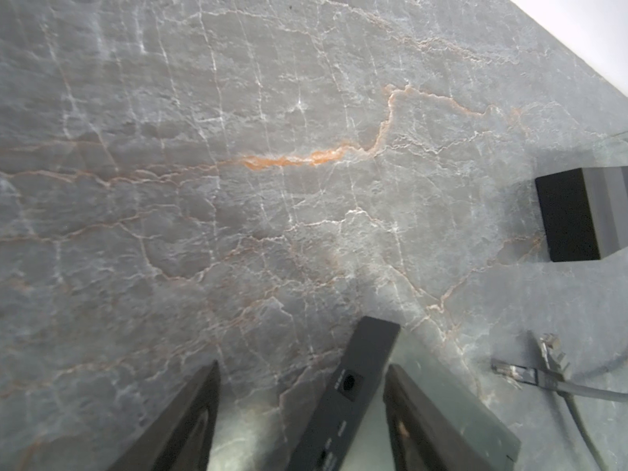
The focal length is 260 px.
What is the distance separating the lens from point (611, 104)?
35.1 cm

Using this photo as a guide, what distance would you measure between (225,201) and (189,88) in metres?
0.045

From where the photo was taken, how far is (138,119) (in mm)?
95

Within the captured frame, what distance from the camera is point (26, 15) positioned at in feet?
0.266

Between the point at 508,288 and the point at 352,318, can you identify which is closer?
the point at 352,318

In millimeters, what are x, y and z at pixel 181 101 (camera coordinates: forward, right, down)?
(103, -53, -51)

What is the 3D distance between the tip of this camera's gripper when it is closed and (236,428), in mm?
30

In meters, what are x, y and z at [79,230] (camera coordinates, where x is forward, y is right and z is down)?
(0.083, -0.078, -0.001)

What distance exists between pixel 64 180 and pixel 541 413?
301 millimetres

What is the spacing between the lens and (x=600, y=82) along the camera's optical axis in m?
0.342

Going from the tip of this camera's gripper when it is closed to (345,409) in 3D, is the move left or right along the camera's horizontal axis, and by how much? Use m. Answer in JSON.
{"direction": "right", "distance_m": 0.019}

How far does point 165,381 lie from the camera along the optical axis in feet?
0.297

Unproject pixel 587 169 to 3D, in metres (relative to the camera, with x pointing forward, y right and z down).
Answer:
(0.216, 0.207, -0.047)

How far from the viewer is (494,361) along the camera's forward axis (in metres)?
0.181

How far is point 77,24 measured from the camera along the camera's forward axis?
8.8cm

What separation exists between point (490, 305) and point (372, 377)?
12.3 cm

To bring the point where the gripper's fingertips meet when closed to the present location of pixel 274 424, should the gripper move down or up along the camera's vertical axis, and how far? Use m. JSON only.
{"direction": "down", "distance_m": 0.022}

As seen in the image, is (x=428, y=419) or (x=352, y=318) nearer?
(x=428, y=419)

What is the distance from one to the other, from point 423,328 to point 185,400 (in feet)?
0.413

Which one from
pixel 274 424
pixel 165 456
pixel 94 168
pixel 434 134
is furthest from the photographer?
pixel 434 134

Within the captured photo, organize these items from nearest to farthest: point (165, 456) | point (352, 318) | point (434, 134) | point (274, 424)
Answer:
1. point (165, 456)
2. point (274, 424)
3. point (352, 318)
4. point (434, 134)

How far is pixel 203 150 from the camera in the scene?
0.105m

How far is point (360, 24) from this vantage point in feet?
0.510

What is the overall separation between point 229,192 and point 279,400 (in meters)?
0.083

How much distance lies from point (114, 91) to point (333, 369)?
0.138 metres

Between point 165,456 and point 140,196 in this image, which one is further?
point 140,196

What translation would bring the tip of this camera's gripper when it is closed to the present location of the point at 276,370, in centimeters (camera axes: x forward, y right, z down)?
(1.6, -0.9, 0.3)
